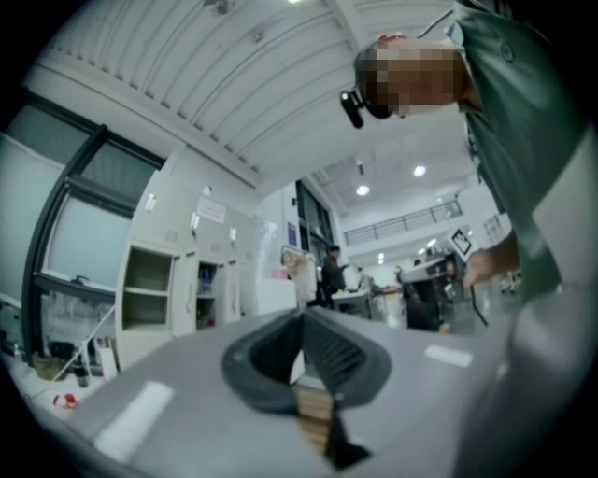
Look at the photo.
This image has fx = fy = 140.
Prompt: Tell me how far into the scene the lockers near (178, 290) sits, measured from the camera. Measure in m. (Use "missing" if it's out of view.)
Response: 0.54

